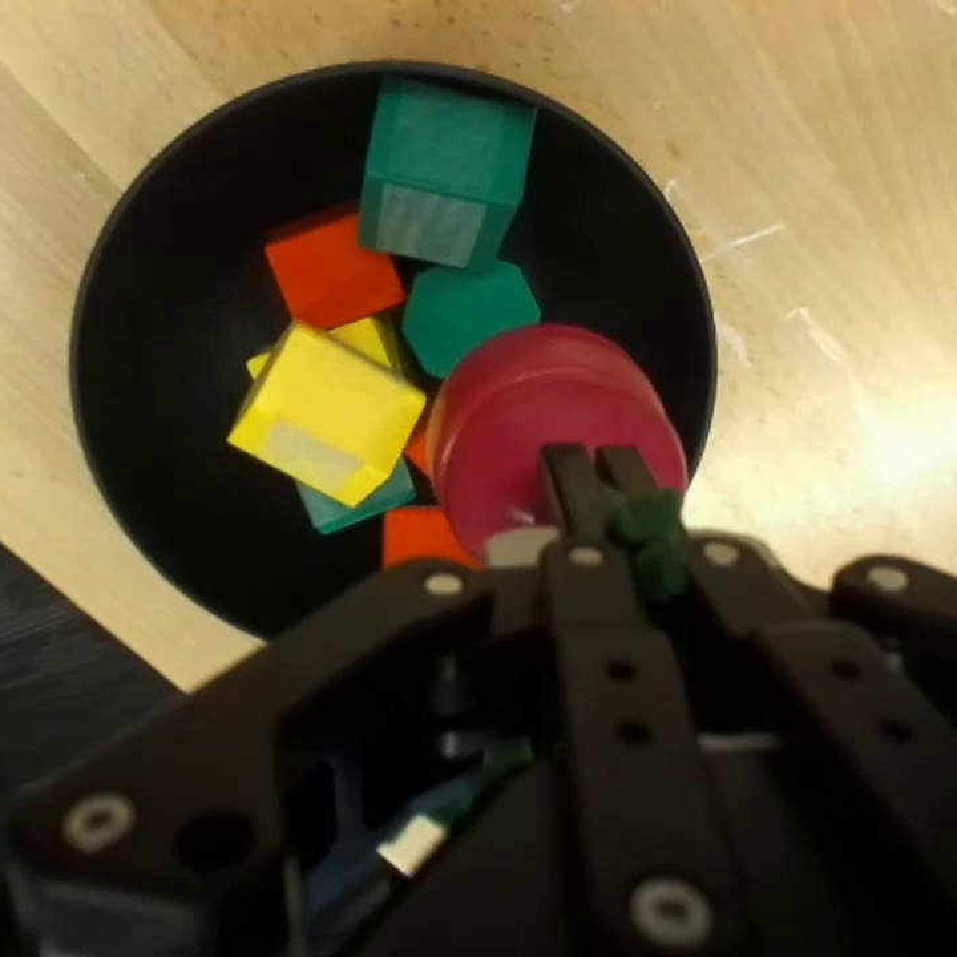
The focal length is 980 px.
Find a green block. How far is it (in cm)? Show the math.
Location: (449, 137)
Opposite edges: (366, 160), (521, 191)
Span in pixels = sqrt((521 - 366)^2 + (191 - 160)^2) = 158 px
True span: about 3.8 cm
Distance = focal length * true span / span in pixels = 980 * 3.8 / 158 = 23.6 cm
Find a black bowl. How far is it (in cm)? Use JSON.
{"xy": [178, 310], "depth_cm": 26.9}
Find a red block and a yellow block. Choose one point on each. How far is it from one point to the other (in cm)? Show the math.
Red block: at (338, 281), depth: about 27.4 cm
Yellow block: at (331, 410), depth: about 26.9 cm
Offset across the image: about 3.7 cm
Depth offset = 27.4 - 26.9 = 0.5 cm
Total distance = sqrt(offset across the image^2 + depth offset^2) = sqrt(3.7^2 + 0.5^2) = 3.7 cm
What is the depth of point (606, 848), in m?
0.071
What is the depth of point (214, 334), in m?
0.279
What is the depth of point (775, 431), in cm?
33.7
